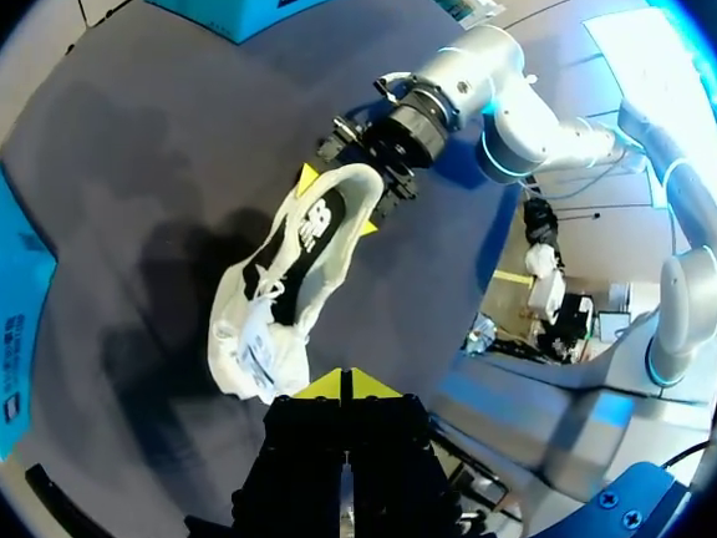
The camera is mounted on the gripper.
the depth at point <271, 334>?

22.5 cm

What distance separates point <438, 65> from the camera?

23.2 cm

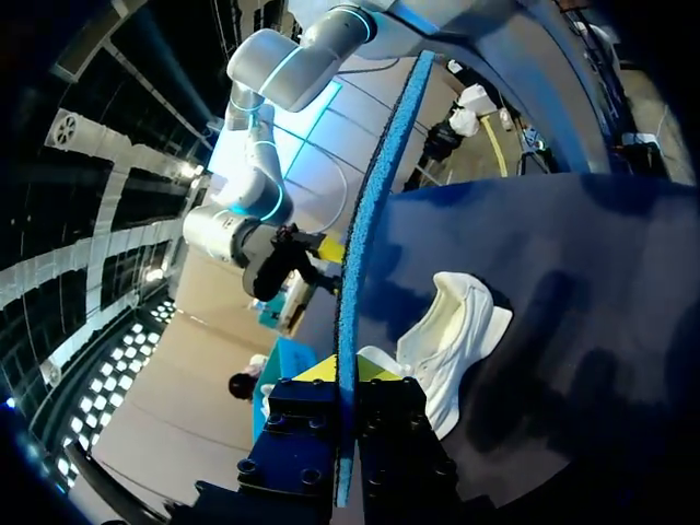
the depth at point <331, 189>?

216.4 cm

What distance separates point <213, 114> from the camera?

405.1 cm

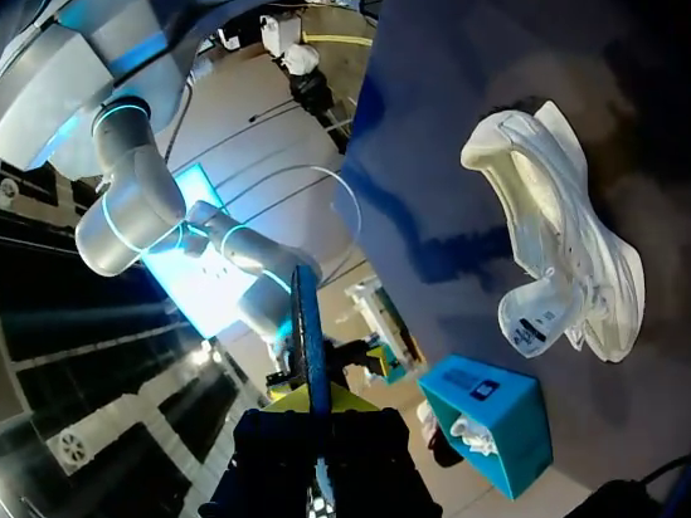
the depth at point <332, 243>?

226.1 cm

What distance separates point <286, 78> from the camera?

215.9 cm

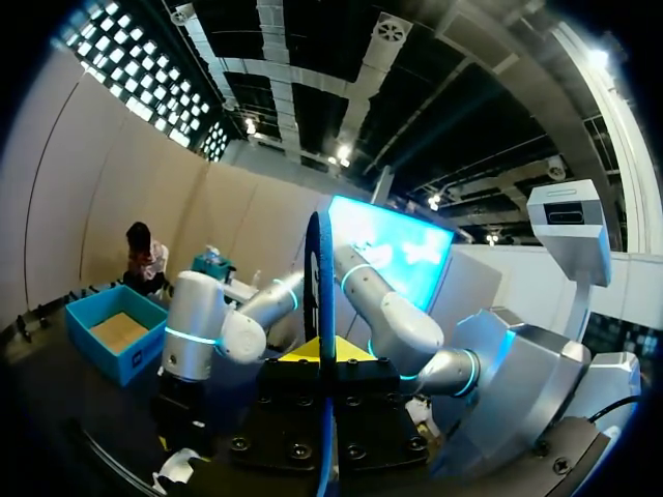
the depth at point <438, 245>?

147.4 cm

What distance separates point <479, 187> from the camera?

551.3 cm

